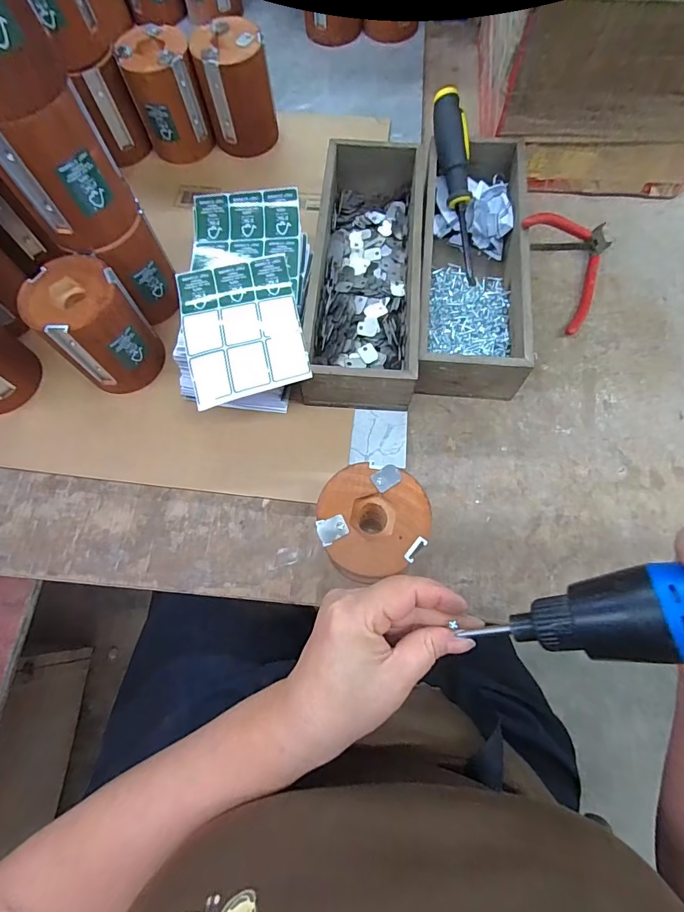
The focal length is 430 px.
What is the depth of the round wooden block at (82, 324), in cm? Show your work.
Endpoints: (39, 272), (158, 376)
True size ≈ 14.5 cm
Size in pixels = √((158 − 39)² + (376 − 272)²) = 158 px
Distance = focal length × true size / size in pixels = 430 × 14.5 / 158 = 39.5 cm
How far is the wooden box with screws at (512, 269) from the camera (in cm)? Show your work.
Endpoints: (486, 139), (473, 398)
True size ≈ 26.6 cm
Size in pixels = √((486 − 473)² + (398 − 139)²) = 259 px
Distance = focal length × true size / size in pixels = 430 × 26.6 / 259 = 44.2 cm
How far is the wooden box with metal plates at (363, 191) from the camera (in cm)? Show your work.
Endpoints: (374, 142), (357, 408)
True size ≈ 27.1 cm
Size in pixels = √((374 − 357)² + (408 − 142)²) = 267 px
Distance = focal length × true size / size in pixels = 430 × 27.1 / 267 = 43.6 cm
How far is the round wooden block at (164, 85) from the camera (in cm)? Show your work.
Endpoints: (143, 25), (183, 164)
True size ≈ 16.9 cm
Size in pixels = √((183 − 143)² + (164 − 25)²) = 145 px
Distance = focal length × true size / size in pixels = 430 × 16.9 / 145 = 50.1 cm
